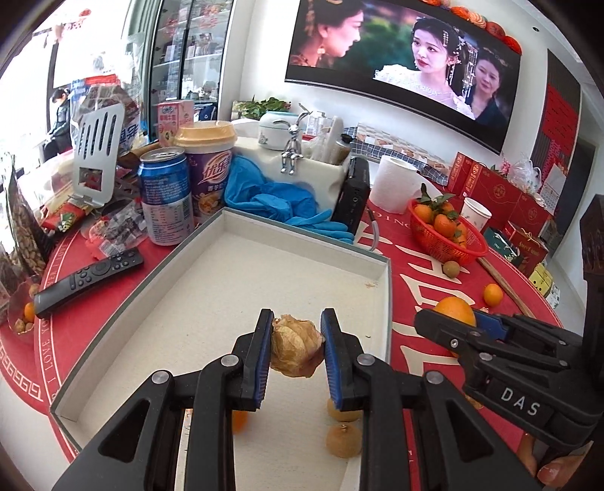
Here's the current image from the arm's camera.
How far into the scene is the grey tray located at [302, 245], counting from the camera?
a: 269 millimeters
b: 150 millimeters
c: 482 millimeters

a

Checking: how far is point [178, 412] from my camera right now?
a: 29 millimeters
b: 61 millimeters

b

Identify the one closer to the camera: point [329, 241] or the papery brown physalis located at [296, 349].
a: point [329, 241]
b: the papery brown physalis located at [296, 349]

b

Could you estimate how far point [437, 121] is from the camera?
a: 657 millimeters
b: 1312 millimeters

b

